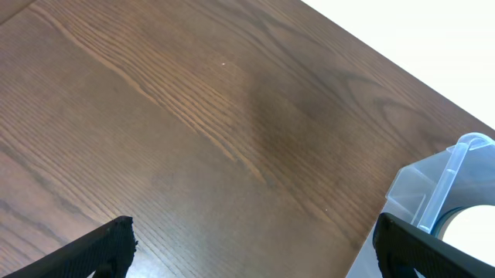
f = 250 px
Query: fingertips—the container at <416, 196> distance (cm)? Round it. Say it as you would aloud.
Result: Thirty-two centimetres.
